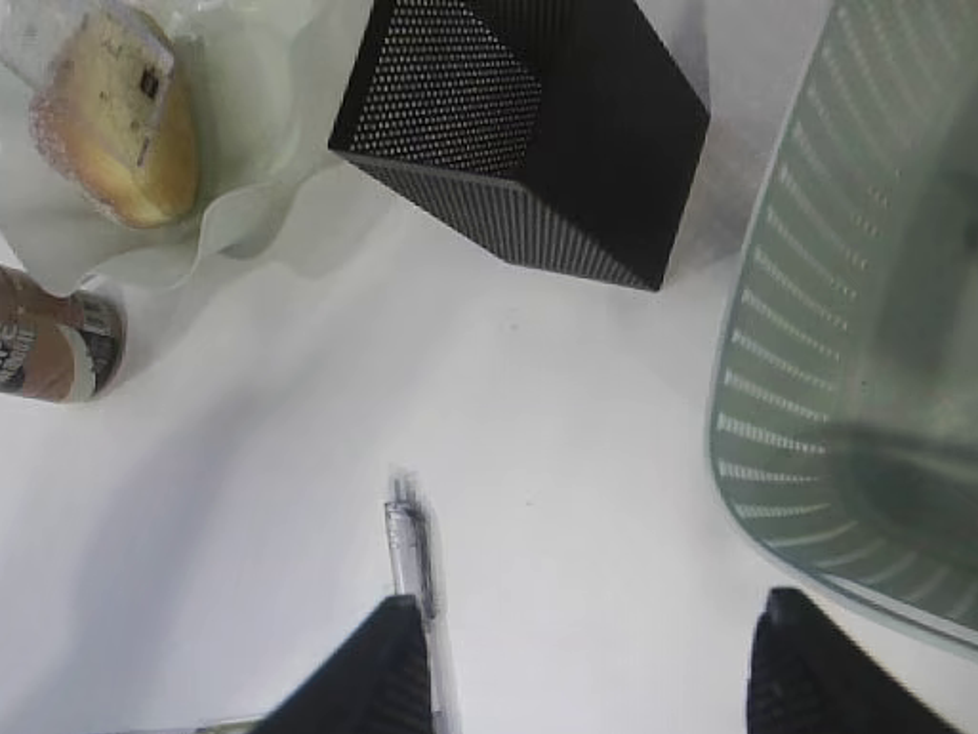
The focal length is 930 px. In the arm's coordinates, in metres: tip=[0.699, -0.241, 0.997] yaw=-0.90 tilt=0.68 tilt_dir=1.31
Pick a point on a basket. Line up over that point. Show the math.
Basket: at (885, 389)
Going straight down, the gripper lands at: (777, 574)
Gap right in the image ≈ 0.016 m
Gap up in the image ≈ 0.055 m
Image right, in the arm's axes = (cos(yaw), sin(yaw)) = (cos(-0.90), sin(-0.90)) = (0.622, -0.783)
Image up, in the arm's axes = (-sin(yaw), cos(yaw)) = (0.783, 0.622)
Move = gap right · image right + gap up · image up = 0.016 · (0.622, -0.783) + 0.055 · (0.783, 0.622) = (0.053, 0.022) m
New position = tip + move = (0.699, -0.241) + (0.053, 0.022) = (0.752, -0.219) m
Length of the move = √(0.053² + 0.022²) = 0.057 m
Lined up to begin with (within 0.02 m)? 0.057 ≥ 0.02, so no
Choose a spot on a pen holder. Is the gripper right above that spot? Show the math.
Pen holder: at (542, 124)
Going straight down, the gripper lands at: (777, 574)
Gap right in the image ≈ -0.060 m
Gap up in the image ≈ 0.119 m
Image right, in the arm's axes = (cos(yaw), sin(yaw)) = (cos(-0.90), sin(-0.90)) = (0.622, -0.783)
Image up, in the arm's axes = (-sin(yaw), cos(yaw)) = (0.783, 0.622)
Move = gap right · image right + gap up · image up = -0.060 · (0.622, -0.783) + 0.119 · (0.783, 0.622) = (0.056, 0.121) m
New position = tip + move = (0.699, -0.241) + (0.056, 0.121) = (0.755, -0.120) m
Length of the move = √(0.056² + 0.121²) = 0.133 m
Lined up (within 0.02 m)? 0.133 ≥ 0.02, so no
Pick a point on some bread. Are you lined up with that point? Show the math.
Bread: at (94, 109)
Going straight down, the gripper lands at: (777, 574)
Gap right in the image ≈ -0.312 m
Gap up in the image ≈ 0.195 m
Image right, in the arm's axes = (cos(yaw), sin(yaw)) = (cos(-0.90), sin(-0.90)) = (0.622, -0.783)
Image up, in the arm's axes = (-sin(yaw), cos(yaw)) = (0.783, 0.622)
Move = gap right · image right + gap up · image up = -0.312 · (0.622, -0.783) + 0.195 · (0.783, 0.622) = (-0.041, 0.366) m
New position = tip + move = (0.699, -0.241) + (-0.041, 0.366) = (0.658, 0.125) m
Length of the move = √((-0.041)² + 0.366²) = 0.368 m
Lined up (within 0.02 m)? 0.368 ≥ 0.02, so no
